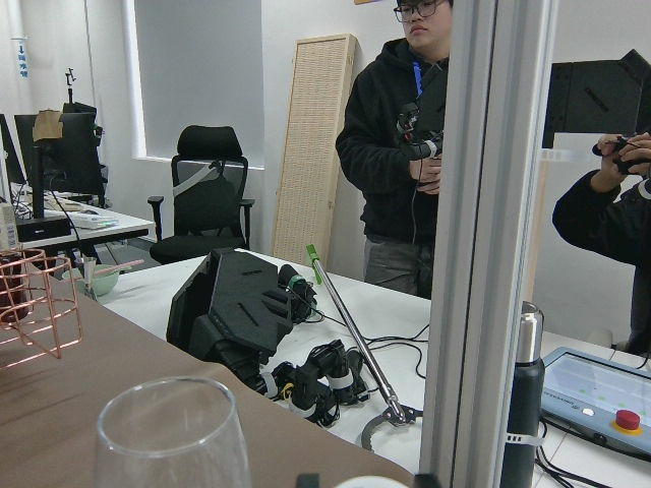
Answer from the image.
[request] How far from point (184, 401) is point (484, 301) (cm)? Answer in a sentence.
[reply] The distance of point (484, 301) from point (184, 401) is about 21.9 cm.
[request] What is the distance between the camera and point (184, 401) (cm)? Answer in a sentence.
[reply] In this image, the depth of point (184, 401) is roughly 25.2 cm.
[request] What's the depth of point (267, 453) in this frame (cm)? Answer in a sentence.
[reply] The z-distance from the camera to point (267, 453) is 48.8 cm.
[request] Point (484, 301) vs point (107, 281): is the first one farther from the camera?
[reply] No
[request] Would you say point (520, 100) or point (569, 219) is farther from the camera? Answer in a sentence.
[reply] In this photo, of point (520, 100) and point (569, 219), the more distant one is point (569, 219).
